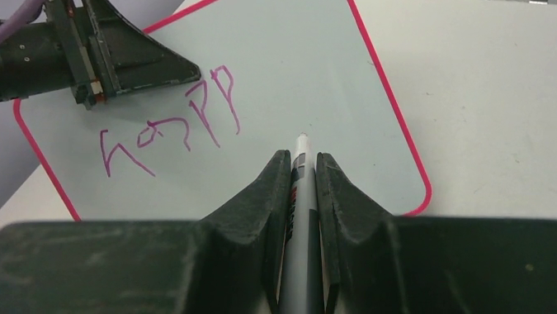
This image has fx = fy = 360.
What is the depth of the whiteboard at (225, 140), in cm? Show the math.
Physical size ≈ 34.6 cm
Edge pixels: (68, 208), (383, 73)
Size in pixels = √((383 - 68)² + (208 - 73)²) = 343 px
Depth = focal length × physical size / size in pixels = 360 × 34.6 / 343 = 36.3 cm
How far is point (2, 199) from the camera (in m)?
0.605
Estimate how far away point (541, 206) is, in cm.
36.9
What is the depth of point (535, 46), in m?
0.489
